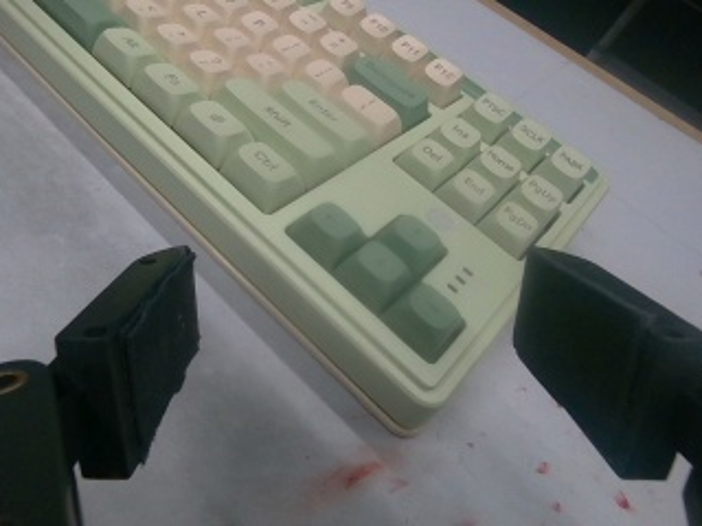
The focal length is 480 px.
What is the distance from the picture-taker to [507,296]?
0.156m

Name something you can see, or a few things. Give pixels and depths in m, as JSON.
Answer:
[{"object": "keyboard", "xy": [404, 371], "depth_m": 0.130}, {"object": "dark green arrow keys", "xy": [382, 268], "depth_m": 0.137}]

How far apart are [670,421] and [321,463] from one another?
0.083 m

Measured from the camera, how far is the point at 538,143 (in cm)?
19.6

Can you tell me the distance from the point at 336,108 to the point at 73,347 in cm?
13.8

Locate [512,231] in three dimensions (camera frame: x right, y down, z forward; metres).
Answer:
(0.055, -0.011, 0.167)

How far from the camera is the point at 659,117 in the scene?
38.6 centimetres

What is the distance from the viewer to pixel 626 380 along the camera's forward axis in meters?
0.076

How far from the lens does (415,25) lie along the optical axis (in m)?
0.331

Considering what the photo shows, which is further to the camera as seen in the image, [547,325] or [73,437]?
[547,325]

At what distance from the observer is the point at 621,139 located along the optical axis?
12.87 inches

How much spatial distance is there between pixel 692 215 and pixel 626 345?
0.893 ft

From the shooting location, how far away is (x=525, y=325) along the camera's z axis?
0.100 meters

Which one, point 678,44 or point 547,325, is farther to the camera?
point 678,44

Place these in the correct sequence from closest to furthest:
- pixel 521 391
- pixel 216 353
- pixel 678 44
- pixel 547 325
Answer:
pixel 547 325 → pixel 216 353 → pixel 521 391 → pixel 678 44

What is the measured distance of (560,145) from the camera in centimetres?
20.8

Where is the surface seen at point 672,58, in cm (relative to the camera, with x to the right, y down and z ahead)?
(86.7, -55.6, 134.2)

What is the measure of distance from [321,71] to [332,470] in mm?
145
